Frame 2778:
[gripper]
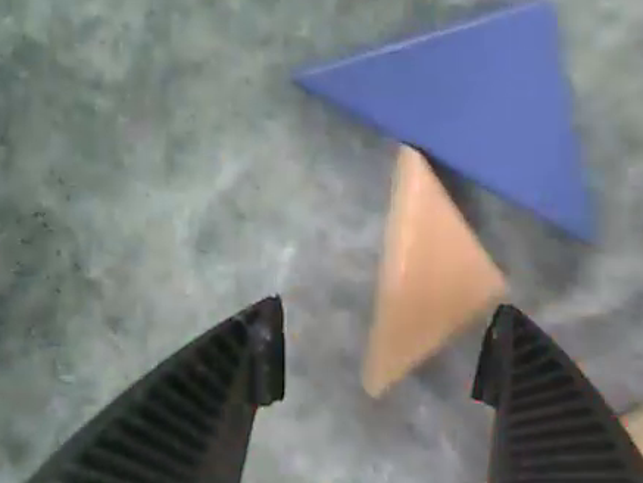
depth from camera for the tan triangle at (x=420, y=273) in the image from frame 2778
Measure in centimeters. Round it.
12 centimeters.
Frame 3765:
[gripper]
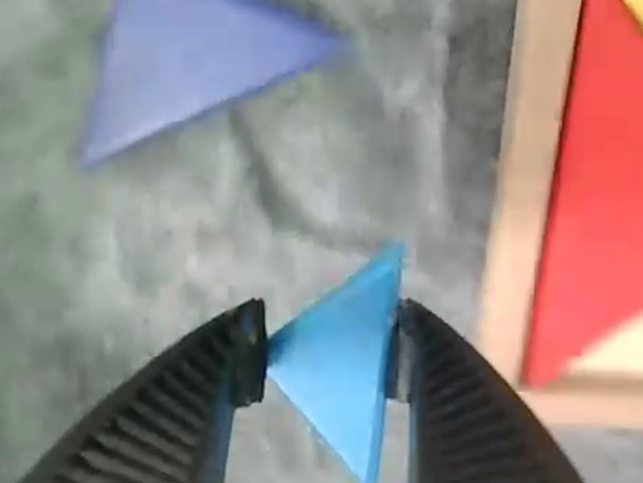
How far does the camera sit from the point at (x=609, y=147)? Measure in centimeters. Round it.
14 centimeters.
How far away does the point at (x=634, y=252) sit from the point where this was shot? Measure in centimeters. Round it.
15 centimeters.
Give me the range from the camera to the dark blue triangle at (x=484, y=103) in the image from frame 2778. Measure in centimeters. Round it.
12 centimeters.
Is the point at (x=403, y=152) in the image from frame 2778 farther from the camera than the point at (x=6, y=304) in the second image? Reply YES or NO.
NO.
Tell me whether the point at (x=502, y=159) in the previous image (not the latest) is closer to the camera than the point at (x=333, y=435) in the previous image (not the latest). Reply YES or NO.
YES.
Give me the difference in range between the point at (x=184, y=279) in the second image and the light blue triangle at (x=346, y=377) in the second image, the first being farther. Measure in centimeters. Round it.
5 centimeters.
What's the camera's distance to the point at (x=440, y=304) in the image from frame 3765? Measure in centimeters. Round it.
17 centimeters.
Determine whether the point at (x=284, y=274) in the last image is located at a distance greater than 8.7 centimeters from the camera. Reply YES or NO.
YES.
